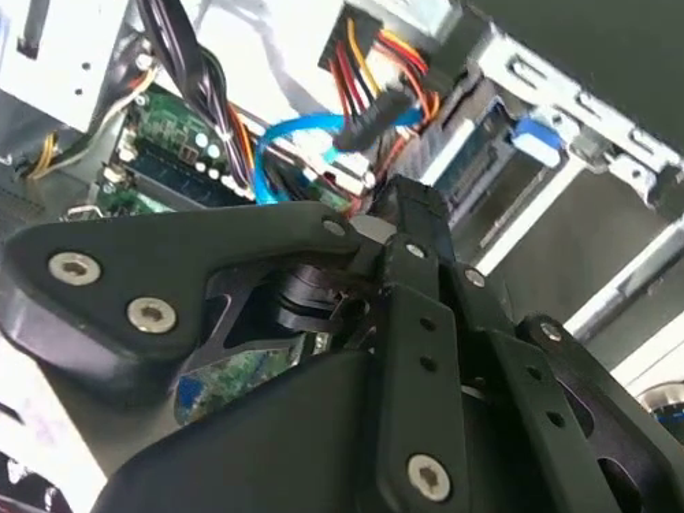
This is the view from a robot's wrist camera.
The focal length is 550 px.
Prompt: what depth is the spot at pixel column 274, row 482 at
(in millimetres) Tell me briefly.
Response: The spot at pixel column 274, row 482 sits 63 mm from the camera.

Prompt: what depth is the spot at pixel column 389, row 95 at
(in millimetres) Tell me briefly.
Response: The spot at pixel column 389, row 95 sits 155 mm from the camera.

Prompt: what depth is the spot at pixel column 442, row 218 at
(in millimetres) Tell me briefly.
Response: The spot at pixel column 442, row 218 sits 147 mm from the camera.

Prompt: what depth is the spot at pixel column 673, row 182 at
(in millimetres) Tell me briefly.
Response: The spot at pixel column 673, row 182 sits 174 mm from the camera.

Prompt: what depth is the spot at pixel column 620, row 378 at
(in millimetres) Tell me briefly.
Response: The spot at pixel column 620, row 378 sits 446 mm from the camera.

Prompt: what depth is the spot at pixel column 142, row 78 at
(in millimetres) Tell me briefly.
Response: The spot at pixel column 142, row 78 sits 312 mm from the camera.

